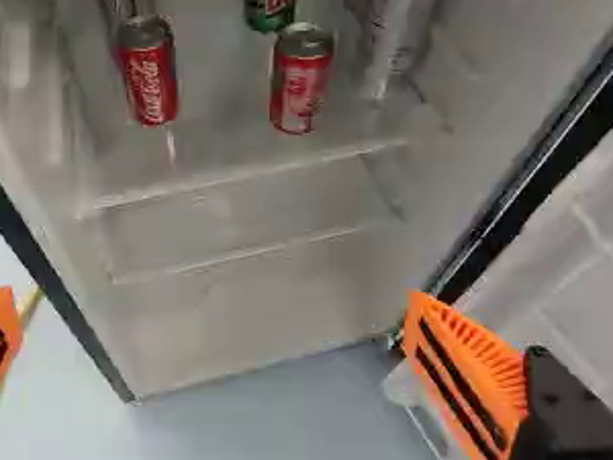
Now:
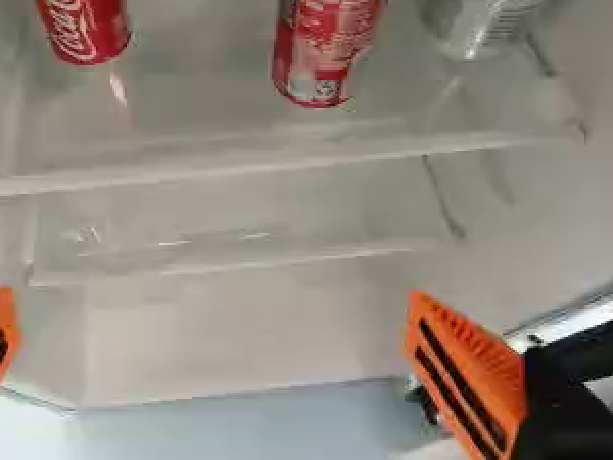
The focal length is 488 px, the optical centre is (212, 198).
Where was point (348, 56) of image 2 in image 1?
[313, 103]
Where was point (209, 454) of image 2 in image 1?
[247, 414]
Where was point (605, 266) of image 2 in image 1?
[473, 203]
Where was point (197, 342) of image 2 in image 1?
[224, 332]
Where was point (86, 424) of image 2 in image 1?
[148, 406]
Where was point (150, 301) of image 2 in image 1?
[183, 307]
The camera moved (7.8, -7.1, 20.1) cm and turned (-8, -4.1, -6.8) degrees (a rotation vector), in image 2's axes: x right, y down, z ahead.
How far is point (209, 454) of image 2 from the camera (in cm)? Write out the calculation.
Same point in image 1: (247, 414)
Lens distortion: small
Without the rotation = (247, 414) rotated by (8, 4.1, 6.8) degrees = (259, 342)
Shift in y = 342 − 454 = -112 px
Pixels from centre = 342 − 198 = 144 px
Depth = (focal length × move down − pixels from centre × move ahead) ÷ shift = (488 × (-7.1) − 144 × 20.1) ÷ (-112) = (-3464.8 − 2894.4) ÷ (-112) = -6359.2 ÷ (-112) = 56.8 cm
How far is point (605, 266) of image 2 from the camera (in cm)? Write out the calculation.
Same point in image 1: (473, 203)
Lens distortion: small
Without the rotation = (473, 203) rotated by (8, 4.1, 6.8) degrees = (522, 168)
Shift in y = 168 − 266 = -98 px
Pixels from centre = 168 − 198 = -30 px
Depth = (focal length × move down − pixels from centre × move ahead) ÷ shift = (488 × (-7.1) − (-30) × 20.1) ÷ (-98) = (-3464.8 − (-603)) ÷ (-98) = -2861.8 ÷ (-98) = 29.2 cm
